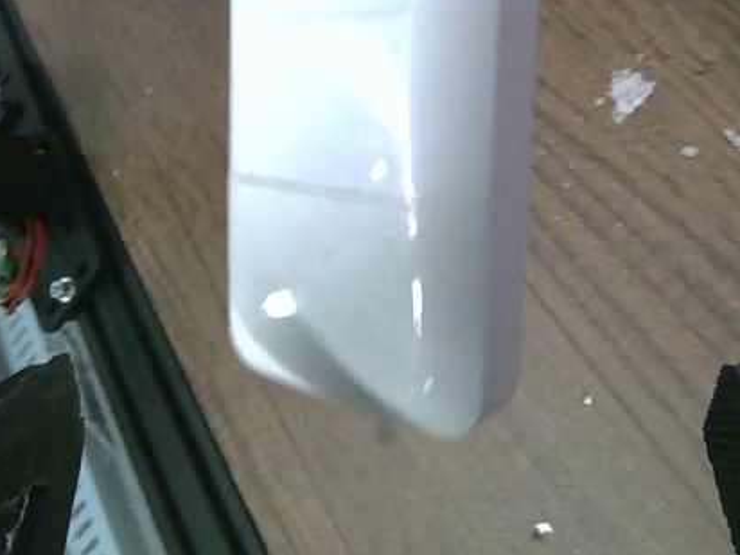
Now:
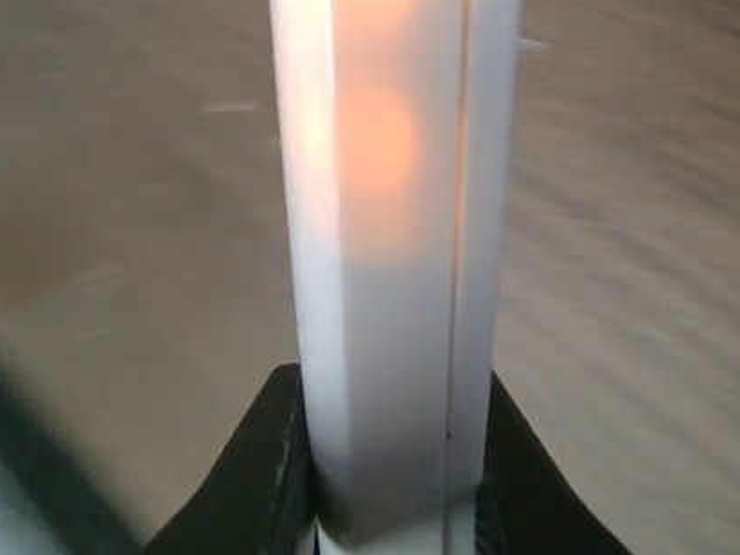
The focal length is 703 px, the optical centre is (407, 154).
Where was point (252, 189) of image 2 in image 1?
hidden
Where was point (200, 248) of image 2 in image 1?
hidden
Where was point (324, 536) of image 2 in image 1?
moved
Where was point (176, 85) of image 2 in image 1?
hidden
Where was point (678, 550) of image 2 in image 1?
out of view
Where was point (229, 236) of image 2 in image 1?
hidden
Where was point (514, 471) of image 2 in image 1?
on the gripper
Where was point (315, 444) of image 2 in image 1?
on the gripper
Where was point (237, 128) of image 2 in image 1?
hidden
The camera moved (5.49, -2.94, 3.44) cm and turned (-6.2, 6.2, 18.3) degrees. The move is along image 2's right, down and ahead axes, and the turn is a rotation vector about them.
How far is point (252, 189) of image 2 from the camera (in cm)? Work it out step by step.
Same point in image 1: hidden, so can't triangulate
Depth by eye ≈ 26.0 cm
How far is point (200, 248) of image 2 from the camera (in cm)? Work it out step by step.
Same point in image 1: hidden, so can't triangulate
Depth by eye ≈ 27.4 cm
